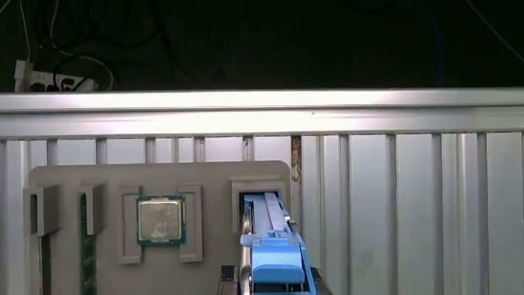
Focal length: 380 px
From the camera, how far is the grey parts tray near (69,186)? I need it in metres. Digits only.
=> 0.296
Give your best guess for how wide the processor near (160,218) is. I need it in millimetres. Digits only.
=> 35
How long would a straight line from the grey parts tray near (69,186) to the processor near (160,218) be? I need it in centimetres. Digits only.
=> 7.8
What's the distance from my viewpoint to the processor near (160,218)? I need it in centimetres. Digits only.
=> 28.8
